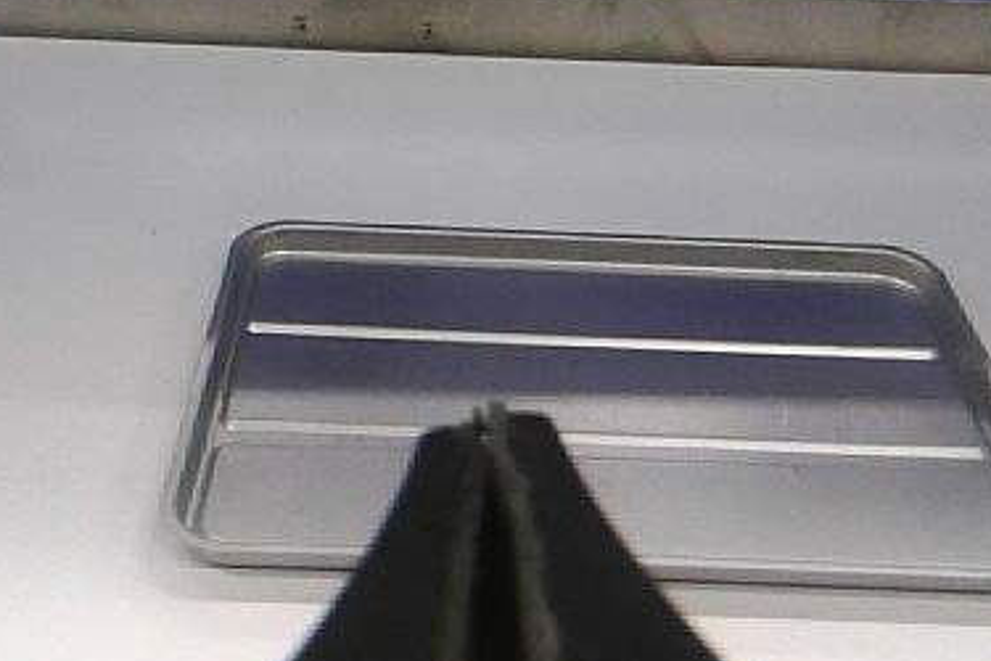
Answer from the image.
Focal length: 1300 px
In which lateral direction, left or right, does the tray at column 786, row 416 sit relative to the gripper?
I'd say right.

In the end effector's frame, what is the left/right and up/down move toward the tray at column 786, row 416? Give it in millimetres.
Move 89 millimetres right and 131 millimetres down.

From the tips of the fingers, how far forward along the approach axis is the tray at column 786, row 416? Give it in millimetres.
Around 233 millimetres forward.

